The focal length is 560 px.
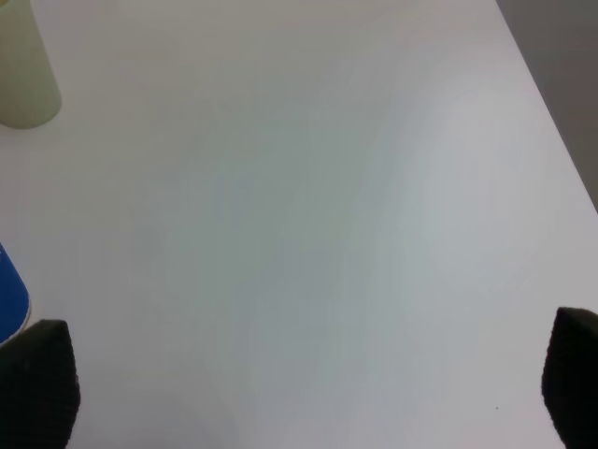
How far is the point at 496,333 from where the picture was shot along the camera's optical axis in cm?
34.5

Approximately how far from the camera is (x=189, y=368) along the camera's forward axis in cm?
32.9

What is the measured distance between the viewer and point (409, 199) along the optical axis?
40.9 cm

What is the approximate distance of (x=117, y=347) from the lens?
0.336 metres

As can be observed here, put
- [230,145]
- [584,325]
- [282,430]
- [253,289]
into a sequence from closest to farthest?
[584,325]
[282,430]
[253,289]
[230,145]

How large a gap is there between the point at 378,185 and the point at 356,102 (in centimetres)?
9.4

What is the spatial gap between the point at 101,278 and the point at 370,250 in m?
0.178

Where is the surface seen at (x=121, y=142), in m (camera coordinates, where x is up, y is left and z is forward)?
(0.066, 0.136, 0.441)

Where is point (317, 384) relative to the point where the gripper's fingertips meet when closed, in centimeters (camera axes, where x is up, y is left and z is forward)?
(-5.9, -0.7, 20.4)

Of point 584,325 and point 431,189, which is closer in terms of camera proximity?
point 584,325

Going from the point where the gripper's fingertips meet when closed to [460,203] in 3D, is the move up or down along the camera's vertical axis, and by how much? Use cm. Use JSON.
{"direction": "up", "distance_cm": 4.8}

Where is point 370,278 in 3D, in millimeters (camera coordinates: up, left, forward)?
(-33, -48, 368)

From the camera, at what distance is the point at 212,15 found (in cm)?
55.1

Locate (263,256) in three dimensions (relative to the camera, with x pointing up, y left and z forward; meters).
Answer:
(-0.019, 0.022, 0.377)

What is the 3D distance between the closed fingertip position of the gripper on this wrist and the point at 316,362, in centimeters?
21.7

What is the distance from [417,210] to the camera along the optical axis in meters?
0.403

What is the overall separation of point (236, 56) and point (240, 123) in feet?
0.291

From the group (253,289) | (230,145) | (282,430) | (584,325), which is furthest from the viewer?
(230,145)

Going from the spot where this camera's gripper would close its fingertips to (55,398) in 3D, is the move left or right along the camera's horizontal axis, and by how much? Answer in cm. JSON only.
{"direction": "left", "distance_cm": 5.1}

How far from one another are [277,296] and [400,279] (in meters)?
0.081

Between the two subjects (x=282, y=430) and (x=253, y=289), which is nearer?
(x=282, y=430)

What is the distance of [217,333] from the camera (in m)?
0.343

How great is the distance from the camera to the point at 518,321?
35.0 cm

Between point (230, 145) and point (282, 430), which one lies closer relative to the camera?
point (282, 430)

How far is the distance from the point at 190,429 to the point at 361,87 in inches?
12.29

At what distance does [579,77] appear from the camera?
809mm

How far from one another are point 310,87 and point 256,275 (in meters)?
0.195
